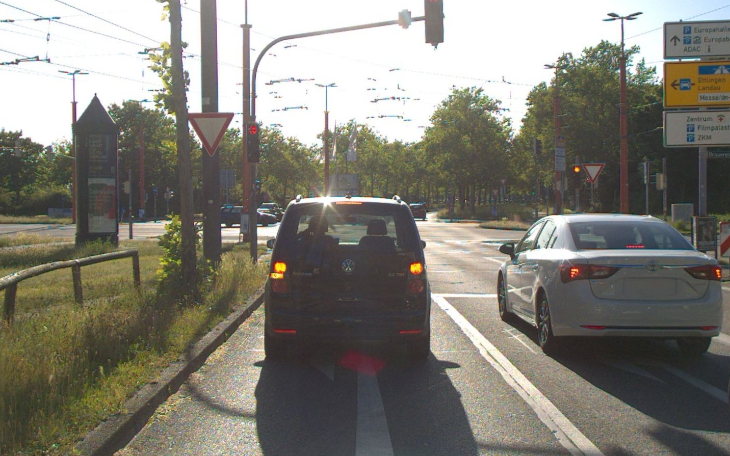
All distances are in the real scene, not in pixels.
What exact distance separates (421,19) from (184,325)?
990cm

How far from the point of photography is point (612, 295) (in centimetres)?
828

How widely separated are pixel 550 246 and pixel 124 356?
4.86 m

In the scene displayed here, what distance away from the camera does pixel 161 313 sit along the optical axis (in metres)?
9.52

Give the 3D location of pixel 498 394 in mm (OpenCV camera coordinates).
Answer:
(1130, 1341, 7020)

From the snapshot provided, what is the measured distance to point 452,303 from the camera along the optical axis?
1345 cm

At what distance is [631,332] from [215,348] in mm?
4223

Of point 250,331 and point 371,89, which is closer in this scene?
point 250,331

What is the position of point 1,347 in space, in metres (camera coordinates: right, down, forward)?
(-2.69, 0.84, 6.08)

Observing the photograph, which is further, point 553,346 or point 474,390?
point 553,346

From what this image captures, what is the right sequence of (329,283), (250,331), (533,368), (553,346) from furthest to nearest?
(250,331) > (553,346) > (533,368) > (329,283)

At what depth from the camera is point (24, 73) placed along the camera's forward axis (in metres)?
24.1

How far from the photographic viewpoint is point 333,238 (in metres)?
9.67

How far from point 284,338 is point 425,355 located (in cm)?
146

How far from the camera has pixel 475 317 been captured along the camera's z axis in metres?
11.8

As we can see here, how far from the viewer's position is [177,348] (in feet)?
26.4

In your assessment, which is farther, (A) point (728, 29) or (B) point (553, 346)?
(A) point (728, 29)

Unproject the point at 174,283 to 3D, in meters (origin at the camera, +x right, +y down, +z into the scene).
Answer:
(-2.75, 0.75, 11.85)

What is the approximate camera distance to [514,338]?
9.86 meters

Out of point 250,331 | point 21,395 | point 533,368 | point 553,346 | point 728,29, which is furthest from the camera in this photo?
point 728,29

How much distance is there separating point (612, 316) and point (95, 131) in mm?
24880

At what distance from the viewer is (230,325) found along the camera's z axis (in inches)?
388

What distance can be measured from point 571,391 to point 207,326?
440cm
